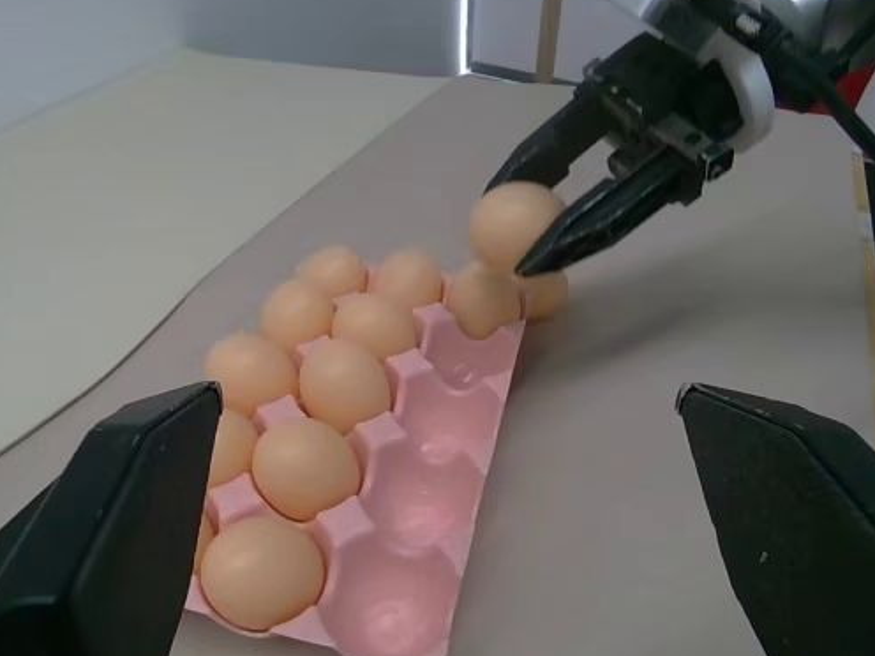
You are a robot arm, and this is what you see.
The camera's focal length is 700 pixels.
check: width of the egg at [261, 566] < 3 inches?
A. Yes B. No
A
